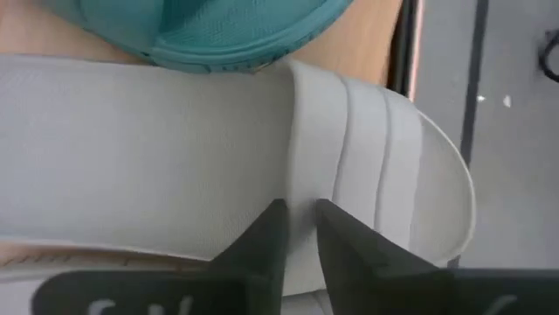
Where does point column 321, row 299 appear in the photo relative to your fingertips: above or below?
Below

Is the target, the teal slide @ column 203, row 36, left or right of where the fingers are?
Left

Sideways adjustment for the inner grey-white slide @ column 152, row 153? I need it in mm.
66 millimetres left

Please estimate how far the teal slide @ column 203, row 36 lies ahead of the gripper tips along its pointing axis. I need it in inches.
Around 0.9 inches

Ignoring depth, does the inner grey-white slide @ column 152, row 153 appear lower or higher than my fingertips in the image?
Higher

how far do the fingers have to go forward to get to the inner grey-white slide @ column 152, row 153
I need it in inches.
Around 0.9 inches

